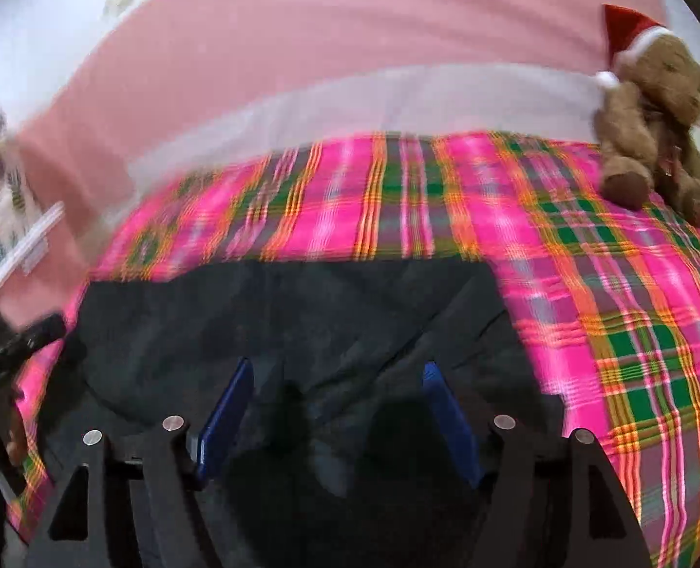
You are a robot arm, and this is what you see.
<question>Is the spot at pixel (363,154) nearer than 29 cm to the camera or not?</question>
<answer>No</answer>
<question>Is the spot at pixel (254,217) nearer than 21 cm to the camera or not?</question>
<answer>No</answer>
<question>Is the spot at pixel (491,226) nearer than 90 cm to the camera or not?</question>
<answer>Yes</answer>
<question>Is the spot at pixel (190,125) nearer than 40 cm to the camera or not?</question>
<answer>No</answer>
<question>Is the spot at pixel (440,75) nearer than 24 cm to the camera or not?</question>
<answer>No</answer>
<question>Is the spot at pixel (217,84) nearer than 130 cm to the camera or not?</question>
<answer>Yes</answer>
